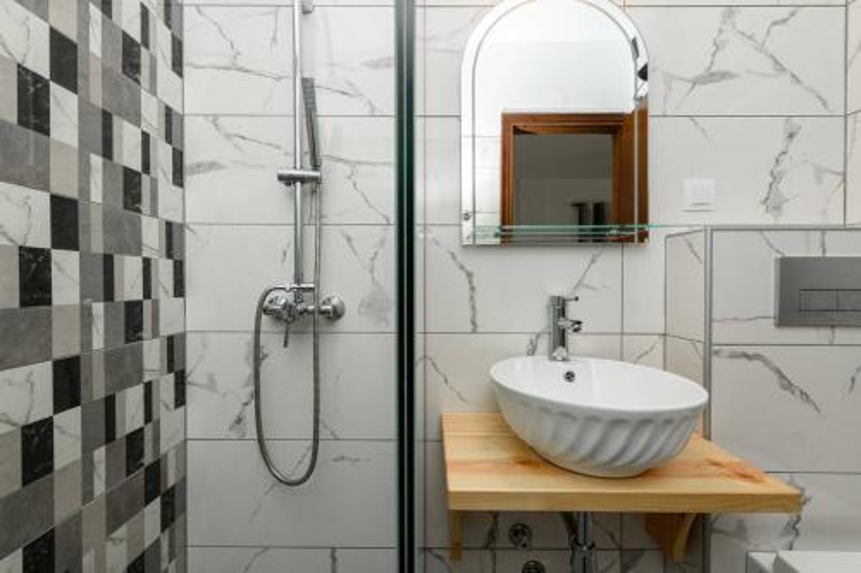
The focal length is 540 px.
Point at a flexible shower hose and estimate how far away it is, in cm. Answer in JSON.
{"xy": [314, 363], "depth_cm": 122.8}
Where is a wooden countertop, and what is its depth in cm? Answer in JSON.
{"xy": [560, 489], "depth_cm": 117.3}
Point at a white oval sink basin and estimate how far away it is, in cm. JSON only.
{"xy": [598, 412], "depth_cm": 110.6}
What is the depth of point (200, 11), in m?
1.357
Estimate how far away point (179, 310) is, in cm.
145.4
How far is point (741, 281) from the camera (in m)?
1.481
